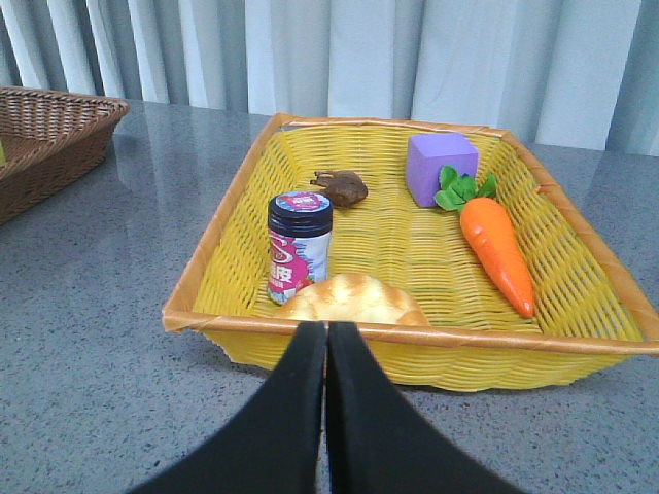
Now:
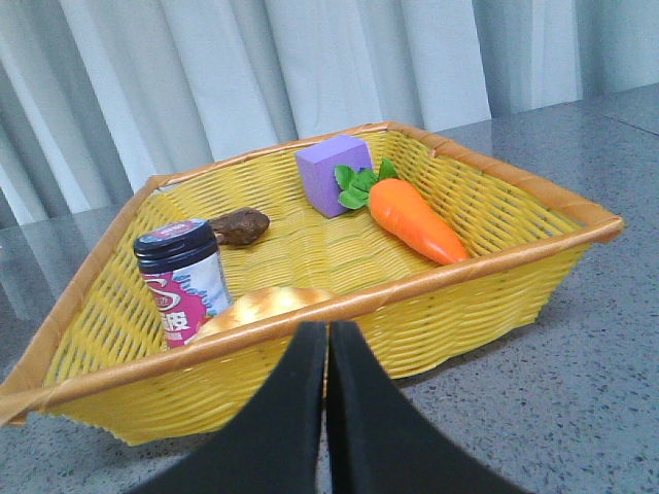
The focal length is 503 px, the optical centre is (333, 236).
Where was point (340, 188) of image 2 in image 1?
[439, 187]
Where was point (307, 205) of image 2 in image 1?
[403, 185]
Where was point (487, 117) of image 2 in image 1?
[600, 148]
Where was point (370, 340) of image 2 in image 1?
[436, 359]
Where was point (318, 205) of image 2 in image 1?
[414, 191]
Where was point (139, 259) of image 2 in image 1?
[271, 217]
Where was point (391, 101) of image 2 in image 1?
[513, 100]
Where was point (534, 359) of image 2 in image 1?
[556, 414]
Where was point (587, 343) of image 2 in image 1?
[605, 417]
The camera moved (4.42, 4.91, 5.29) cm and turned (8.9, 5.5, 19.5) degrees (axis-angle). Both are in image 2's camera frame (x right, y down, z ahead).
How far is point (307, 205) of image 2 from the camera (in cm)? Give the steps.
Same point in image 1: (403, 185)
Lens distortion: small
With the camera's turn undone = (403, 185) rotated by (-8.9, -5.5, -19.5) degrees = (347, 250)
Parallax in y = 250 - 205 = 45 px
Pixels from centre = 250 - 236 = 14 px
Depth = (focal length * move down - pixels from centre * move ahead) / parallax = (503 * 4.91 - 14 * 5.29) / 45 = (2469.73 - 74.06) / 45 = 2395.67 / 45 = 53.2 cm
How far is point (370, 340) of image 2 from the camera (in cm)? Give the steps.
Same point in image 1: (436, 359)
Lens distortion: small
With the camera's turn undone = (436, 359) rotated by (-8.9, -5.5, -19.5) degrees = (440, 406)
Parallax in x = 440 - 370 = 70 px
Pixels from centre = 440 - 333 = 107 px
Depth = (focal length * move right - pixels from centre * move ahead) / parallax = (503 * 4.42 - 107 * 5.29) / 70 = (2223.26 - 566.03) / 70 = 1657.23 / 70 = 23.7 cm
